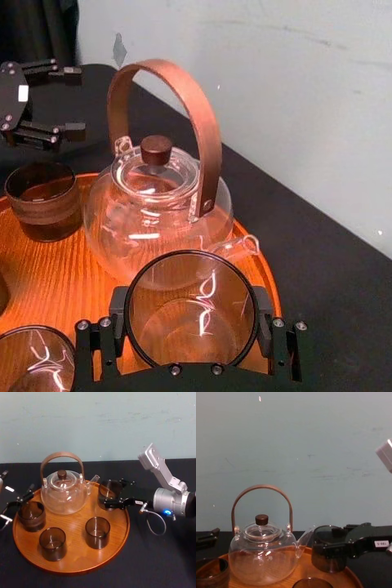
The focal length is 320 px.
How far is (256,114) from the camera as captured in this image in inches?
17.83

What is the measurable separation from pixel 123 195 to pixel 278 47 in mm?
267

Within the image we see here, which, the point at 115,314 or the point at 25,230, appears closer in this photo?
the point at 115,314

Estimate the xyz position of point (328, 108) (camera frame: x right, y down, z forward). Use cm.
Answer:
(14.6, -9.6, 36.3)

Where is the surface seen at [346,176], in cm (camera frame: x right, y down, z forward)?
(17.0, -2.2, 37.2)

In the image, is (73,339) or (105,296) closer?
(73,339)

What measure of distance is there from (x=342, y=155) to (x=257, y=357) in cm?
23.7

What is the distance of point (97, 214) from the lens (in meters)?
0.276

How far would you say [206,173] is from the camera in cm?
22.5

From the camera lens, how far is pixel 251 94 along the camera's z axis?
44.9cm

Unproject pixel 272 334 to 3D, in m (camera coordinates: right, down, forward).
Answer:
(0.036, 0.066, 0.153)

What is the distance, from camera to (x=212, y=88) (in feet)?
1.671

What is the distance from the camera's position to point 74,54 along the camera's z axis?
94.8 cm

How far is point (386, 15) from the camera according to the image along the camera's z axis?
0.949 feet

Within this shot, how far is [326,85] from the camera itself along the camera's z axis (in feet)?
1.164

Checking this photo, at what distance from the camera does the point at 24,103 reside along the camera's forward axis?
290 mm

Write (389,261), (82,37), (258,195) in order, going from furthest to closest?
1. (82,37)
2. (258,195)
3. (389,261)

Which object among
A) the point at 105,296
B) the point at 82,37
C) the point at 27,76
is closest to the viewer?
the point at 105,296

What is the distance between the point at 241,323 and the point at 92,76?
688 mm

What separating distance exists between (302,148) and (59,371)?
1.150 ft

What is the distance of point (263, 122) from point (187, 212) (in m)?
0.241

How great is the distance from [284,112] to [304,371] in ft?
1.098

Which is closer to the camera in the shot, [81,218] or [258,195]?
[81,218]
